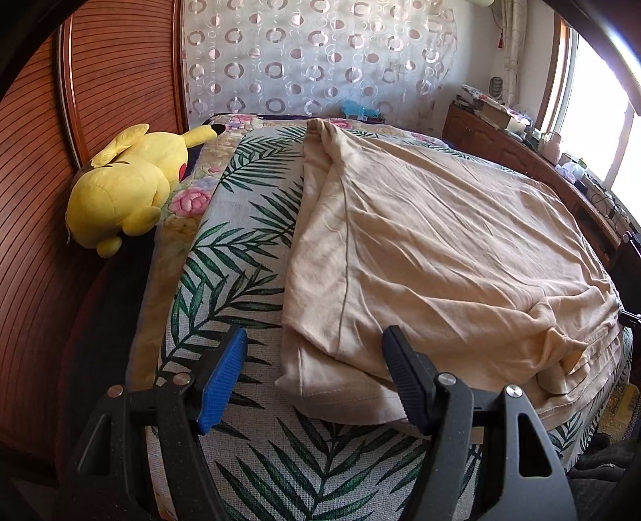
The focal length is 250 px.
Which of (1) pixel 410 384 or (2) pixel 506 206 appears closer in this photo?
(1) pixel 410 384

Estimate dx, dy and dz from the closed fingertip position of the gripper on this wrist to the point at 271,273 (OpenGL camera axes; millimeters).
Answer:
(-26, 32, -22)

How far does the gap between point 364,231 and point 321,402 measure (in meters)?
0.109

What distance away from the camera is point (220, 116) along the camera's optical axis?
1.069 m

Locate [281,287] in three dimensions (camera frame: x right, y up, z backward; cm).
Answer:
(-2.0, -1.1, -14.7)

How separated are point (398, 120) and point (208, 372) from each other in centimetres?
224.3

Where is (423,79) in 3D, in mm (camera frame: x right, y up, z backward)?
(904, 1563, -1431)

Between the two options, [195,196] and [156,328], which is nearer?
[156,328]

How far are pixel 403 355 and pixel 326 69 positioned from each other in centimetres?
206.3

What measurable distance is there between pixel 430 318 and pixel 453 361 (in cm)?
2.7

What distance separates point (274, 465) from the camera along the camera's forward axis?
0.083 meters

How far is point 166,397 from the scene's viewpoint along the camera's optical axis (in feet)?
0.198

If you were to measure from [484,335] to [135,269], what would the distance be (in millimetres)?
546

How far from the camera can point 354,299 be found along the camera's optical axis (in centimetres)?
12.4

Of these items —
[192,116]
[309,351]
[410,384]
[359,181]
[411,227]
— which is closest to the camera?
[410,384]

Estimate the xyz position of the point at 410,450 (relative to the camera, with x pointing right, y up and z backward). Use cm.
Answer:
(4.8, -8.9, -9.1)

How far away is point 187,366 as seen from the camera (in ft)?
0.356

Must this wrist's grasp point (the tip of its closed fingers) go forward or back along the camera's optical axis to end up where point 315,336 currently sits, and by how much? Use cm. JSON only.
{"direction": "back", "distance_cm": 2.5}

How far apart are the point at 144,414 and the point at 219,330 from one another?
0.070 m

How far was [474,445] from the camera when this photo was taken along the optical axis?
3.44 inches

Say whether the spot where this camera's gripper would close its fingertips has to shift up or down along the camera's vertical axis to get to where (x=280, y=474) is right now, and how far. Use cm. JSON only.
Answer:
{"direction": "down", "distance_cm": 5.5}

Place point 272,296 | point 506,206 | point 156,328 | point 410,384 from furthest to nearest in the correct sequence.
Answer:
point 156,328 → point 506,206 → point 272,296 → point 410,384

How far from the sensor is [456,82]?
4.635 ft

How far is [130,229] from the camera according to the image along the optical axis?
0.365 metres

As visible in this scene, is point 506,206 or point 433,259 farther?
point 506,206

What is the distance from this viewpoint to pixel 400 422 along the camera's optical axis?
90 mm

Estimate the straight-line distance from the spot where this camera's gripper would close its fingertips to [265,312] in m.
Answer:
0.029
